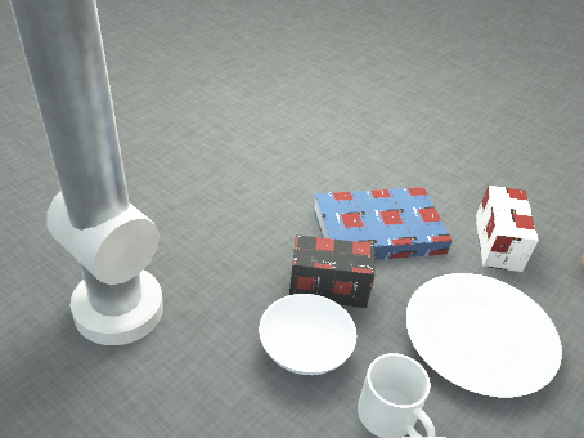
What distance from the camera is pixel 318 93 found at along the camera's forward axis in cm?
135.5

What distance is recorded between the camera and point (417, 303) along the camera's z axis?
0.891 metres

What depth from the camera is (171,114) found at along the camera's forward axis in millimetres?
1249

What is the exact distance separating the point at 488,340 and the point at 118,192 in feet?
1.826

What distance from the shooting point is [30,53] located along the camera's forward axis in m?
0.558

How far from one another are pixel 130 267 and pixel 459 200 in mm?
636

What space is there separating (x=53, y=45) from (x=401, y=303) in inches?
23.74

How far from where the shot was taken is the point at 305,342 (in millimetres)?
839

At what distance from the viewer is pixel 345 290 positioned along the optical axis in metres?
0.877

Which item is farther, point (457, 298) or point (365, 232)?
point (365, 232)

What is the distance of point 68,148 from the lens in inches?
24.49

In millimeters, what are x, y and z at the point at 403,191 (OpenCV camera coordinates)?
(197, -48, 1066)

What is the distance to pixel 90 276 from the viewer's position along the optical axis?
2.493 feet

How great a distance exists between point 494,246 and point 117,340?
23.28 inches

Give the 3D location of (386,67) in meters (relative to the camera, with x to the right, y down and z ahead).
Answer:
(0.227, -0.363, 1.468)
